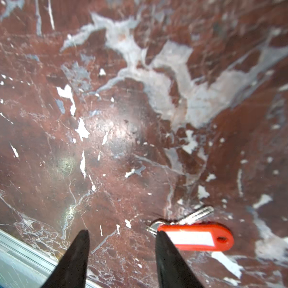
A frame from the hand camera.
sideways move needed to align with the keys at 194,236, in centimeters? right 5.3
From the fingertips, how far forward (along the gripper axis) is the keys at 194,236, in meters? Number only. 0.011
